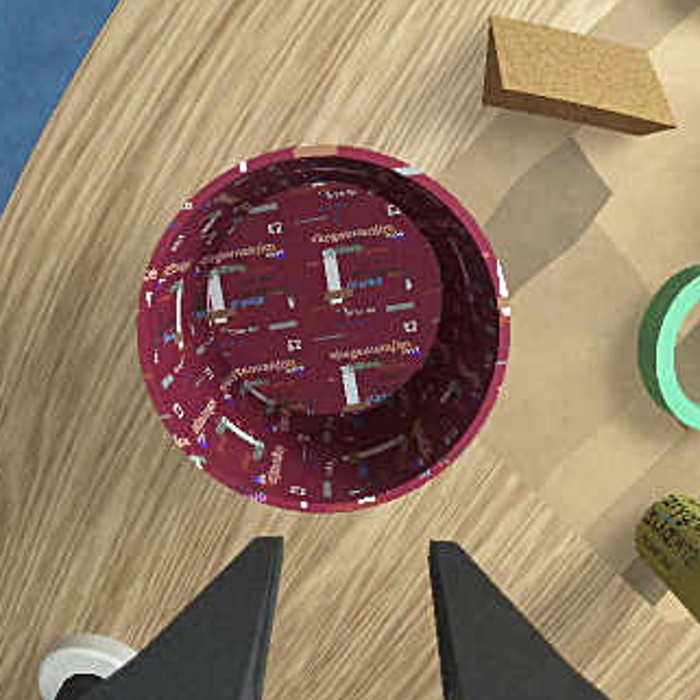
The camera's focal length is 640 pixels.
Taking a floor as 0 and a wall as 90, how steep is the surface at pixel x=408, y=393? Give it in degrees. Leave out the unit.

87

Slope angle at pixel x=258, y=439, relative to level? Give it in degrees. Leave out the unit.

89

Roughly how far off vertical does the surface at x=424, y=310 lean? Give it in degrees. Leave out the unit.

90

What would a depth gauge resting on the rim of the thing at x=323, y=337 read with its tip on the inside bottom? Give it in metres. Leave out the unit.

0.113

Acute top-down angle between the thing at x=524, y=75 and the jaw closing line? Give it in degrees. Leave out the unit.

5

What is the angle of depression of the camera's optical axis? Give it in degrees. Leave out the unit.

79

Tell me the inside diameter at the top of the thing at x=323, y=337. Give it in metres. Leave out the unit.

0.129

